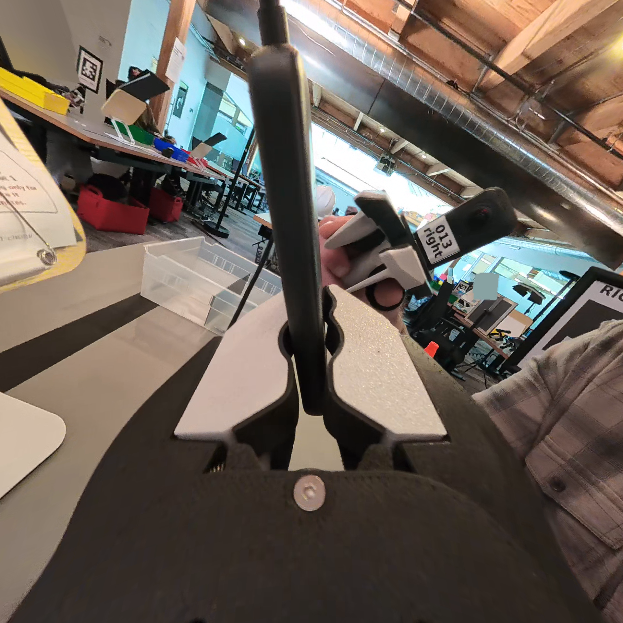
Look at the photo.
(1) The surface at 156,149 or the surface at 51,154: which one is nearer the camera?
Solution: The surface at 51,154 is in front.
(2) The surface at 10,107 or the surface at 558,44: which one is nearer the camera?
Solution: The surface at 10,107 is in front.
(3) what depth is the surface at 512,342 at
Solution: 2.51 metres, roughly.
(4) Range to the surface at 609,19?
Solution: It's roughly 2.20 metres from the lens.
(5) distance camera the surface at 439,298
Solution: Maybe 2.78 metres.
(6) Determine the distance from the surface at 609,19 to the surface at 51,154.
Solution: It comes to 4.63 metres.
